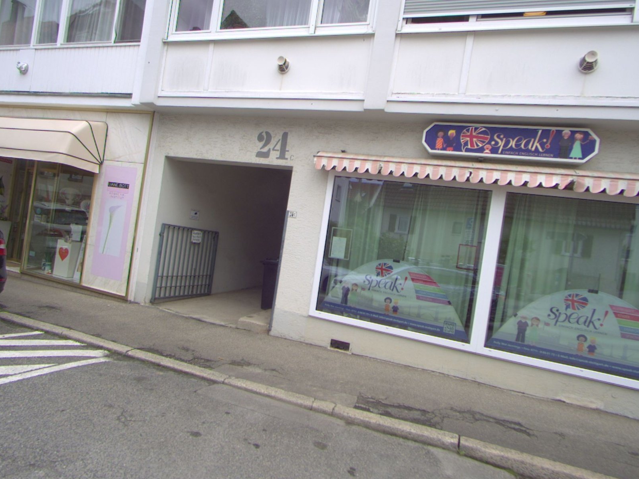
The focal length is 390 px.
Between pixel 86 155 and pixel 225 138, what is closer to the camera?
pixel 225 138

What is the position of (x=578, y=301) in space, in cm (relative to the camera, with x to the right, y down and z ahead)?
(320, 75, 486)

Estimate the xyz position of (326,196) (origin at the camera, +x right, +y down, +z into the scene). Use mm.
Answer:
(96, -634, 6010)

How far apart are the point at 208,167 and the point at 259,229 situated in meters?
2.77

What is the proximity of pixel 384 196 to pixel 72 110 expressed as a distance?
6352mm

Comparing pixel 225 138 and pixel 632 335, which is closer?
pixel 632 335

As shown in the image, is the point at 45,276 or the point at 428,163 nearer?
the point at 428,163

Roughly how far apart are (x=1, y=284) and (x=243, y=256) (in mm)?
5519

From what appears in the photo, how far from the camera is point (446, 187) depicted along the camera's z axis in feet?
17.6

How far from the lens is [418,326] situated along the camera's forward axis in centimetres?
550

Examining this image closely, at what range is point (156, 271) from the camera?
7.17 meters

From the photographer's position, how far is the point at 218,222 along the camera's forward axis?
349 inches

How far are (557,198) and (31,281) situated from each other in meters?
9.39

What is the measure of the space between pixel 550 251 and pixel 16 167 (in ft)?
36.8

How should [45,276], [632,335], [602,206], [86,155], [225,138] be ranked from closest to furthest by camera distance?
1. [632,335]
2. [602,206]
3. [225,138]
4. [86,155]
5. [45,276]

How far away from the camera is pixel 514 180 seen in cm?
492

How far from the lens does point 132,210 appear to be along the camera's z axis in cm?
716

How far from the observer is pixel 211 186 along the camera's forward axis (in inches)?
335

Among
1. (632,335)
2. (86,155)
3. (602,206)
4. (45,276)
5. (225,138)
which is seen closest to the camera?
(632,335)

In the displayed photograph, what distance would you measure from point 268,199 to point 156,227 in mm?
4190

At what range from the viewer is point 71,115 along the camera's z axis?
780 cm

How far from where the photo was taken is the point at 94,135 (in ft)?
23.8

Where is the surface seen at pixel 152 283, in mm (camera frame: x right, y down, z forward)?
(-3035, 767, 7141)
